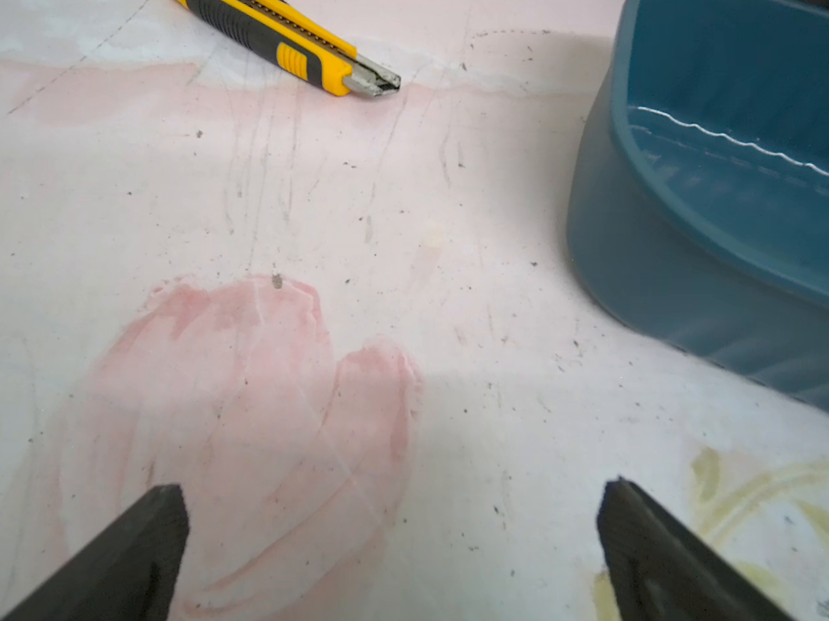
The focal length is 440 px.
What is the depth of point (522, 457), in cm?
14.8
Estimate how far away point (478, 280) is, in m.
0.18
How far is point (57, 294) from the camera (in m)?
0.16
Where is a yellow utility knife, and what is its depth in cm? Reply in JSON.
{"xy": [241, 6], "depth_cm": 23.2}
